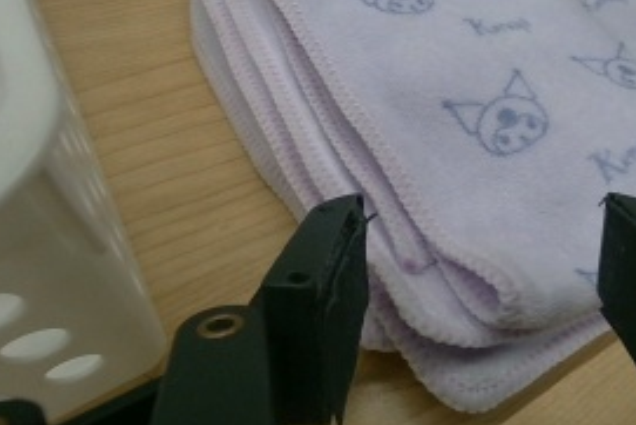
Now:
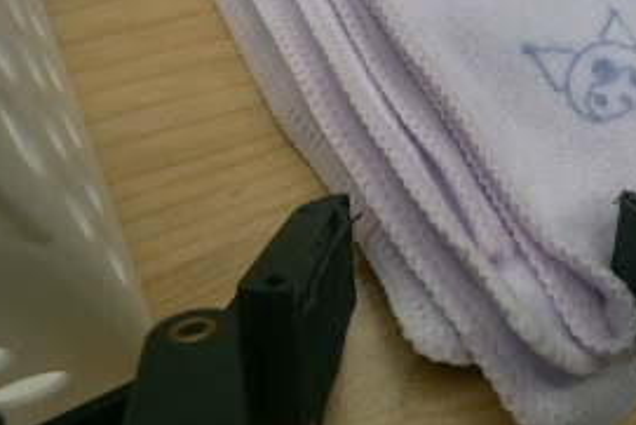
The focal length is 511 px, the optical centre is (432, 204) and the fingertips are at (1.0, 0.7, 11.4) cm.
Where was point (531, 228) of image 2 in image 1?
[442, 239]
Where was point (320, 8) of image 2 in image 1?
[284, 84]
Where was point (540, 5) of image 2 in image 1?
[458, 70]
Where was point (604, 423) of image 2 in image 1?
[507, 388]
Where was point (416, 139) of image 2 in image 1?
[355, 179]
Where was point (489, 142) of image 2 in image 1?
[415, 175]
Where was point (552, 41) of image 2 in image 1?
[466, 97]
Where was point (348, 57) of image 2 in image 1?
[306, 121]
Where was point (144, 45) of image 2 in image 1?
[149, 113]
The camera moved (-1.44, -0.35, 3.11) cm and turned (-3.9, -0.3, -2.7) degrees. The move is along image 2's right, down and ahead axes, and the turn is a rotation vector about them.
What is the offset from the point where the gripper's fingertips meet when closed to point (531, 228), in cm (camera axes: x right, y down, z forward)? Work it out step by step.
In image 1: (442, 239)
Lens distortion: small
With the camera's turn undone = (442, 239) rotated by (3.9, 0.3, 2.7) degrees = (444, 205)
Parallax in x = 444 - 531 = -87 px
Pixels from centre = 444 - 432 = 12 px
Depth = (focal length * move right - pixels from centre * move ahead) / parallax = (511 * (-1.44) - 12 * 3.11) / (-87) = (-735.84 - 37.32) / (-87) = -773.16 / (-87) = 8.9 cm
Right of the camera = (x - centre x) * depth / focal length = (531 - 432) * 8.9 / 511 = 1.7 cm
Down from the camera = (y - centre y) * depth / focal length = (228 - 204) * 8.9 / 511 = 0.4 cm
From the fingertips = (right, down, depth) - fingertips = (1.7, 0.4, 8.9) - (1.0, 0.7, 11.4) = (0.7, -0.3, -2.5) cm
Would the fingertips close on that exact spot? maybe
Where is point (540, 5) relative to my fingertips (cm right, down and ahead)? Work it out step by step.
In image 1: (458, 70)
Lens distortion: small
With the camera's turn undone = (458, 70) rotated by (3.9, 0.3, 2.7) degrees = (468, 34)
Parallax in x = 468 - 540 = -72 px
Pixels from centre = 468 - 432 = 36 px
Depth = (focal length * move right - pixels from centre * move ahead) / parallax = (511 * (-1.44) - 36 * 3.11) / (-72) = (-735.84 - 111.96) / (-72) = -847.8 / (-72) = 11.8 cm
Right of the camera = (x - centre x) * depth / focal length = (540 - 432) * 11.8 / 511 = 2.5 cm
Down from the camera = (y - centre y) * depth / focal length = (5 - 204) * 11.8 / 511 = -4.6 cm
From the fingertips = (right, down, depth) - fingertips = (2.5, -4.6, 11.8) - (1.0, 0.7, 11.4) = (1.5, -5.3, 0.4) cm
Would the fingertips close on that exact spot? no
